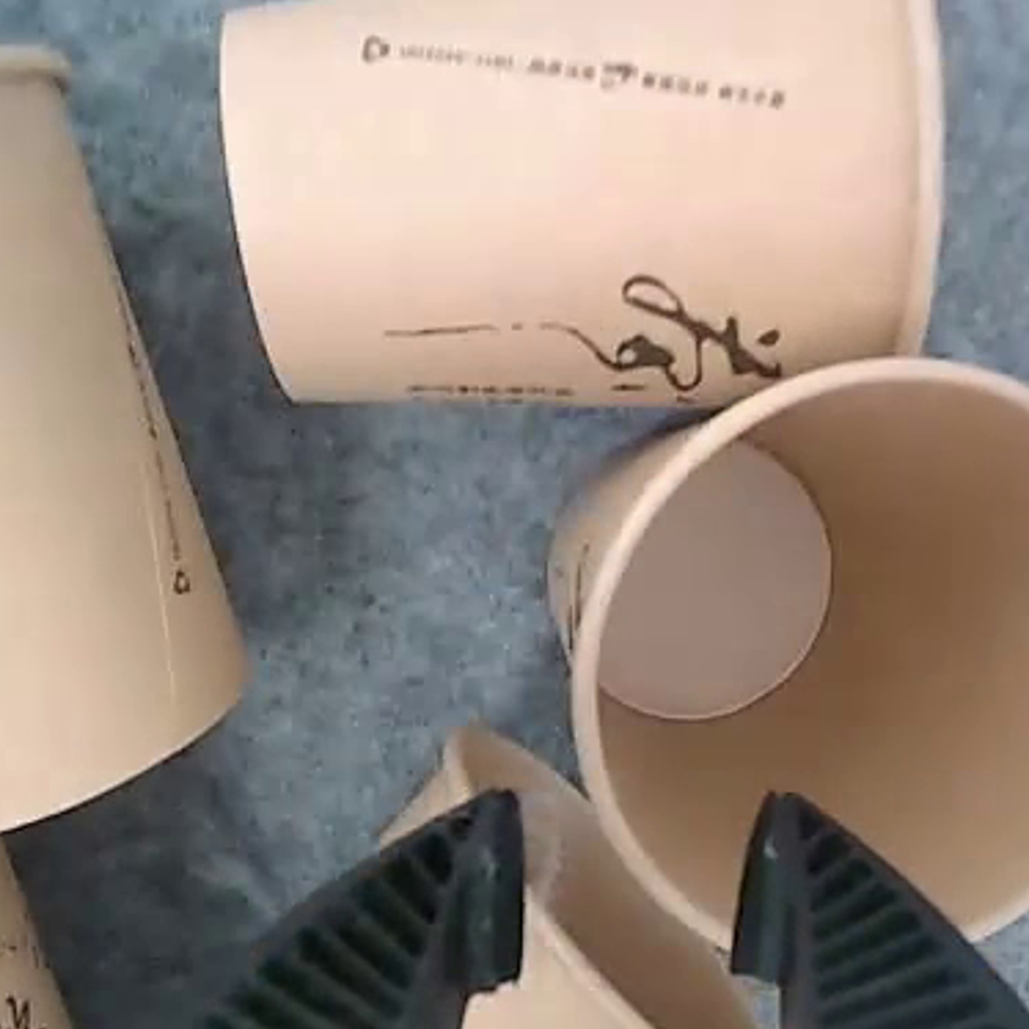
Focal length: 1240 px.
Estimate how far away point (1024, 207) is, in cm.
23.1
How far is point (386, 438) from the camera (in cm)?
21.3
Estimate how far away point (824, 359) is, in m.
0.168
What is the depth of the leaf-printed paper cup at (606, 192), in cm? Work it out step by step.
True span ≈ 8.6 cm
Endpoints: (232, 192), (939, 192)
Span in pixels = 939 − 232 = 707 px
Distance from the camera = focal length × true span / span in pixels = 1240 × 8.6 / 707 = 15.1 cm
